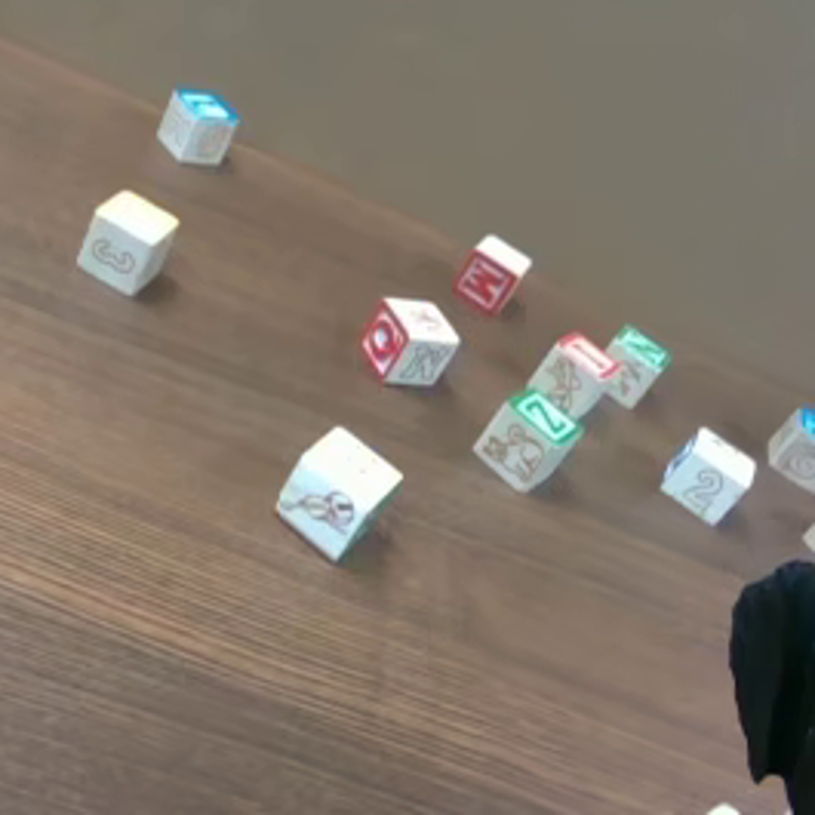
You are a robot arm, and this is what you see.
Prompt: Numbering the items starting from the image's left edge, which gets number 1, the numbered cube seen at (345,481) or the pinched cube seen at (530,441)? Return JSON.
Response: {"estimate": "the numbered cube"}

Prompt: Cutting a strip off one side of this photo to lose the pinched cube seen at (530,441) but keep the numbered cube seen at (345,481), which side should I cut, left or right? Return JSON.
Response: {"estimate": "right"}

